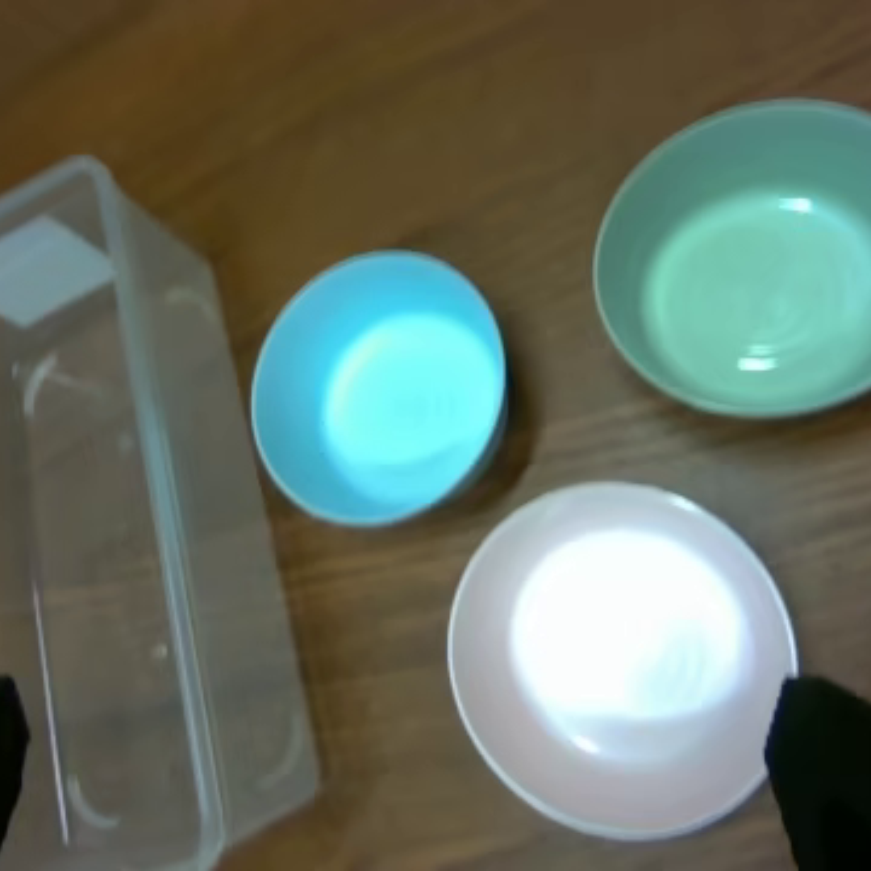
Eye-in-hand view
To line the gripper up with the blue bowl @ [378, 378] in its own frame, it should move 1 centimetre left and 7 centimetres down.
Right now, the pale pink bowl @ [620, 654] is 24 centimetres from the gripper tips.
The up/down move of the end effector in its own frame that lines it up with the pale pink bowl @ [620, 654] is 14 centimetres down.
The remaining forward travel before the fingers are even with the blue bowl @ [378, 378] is 29 centimetres.
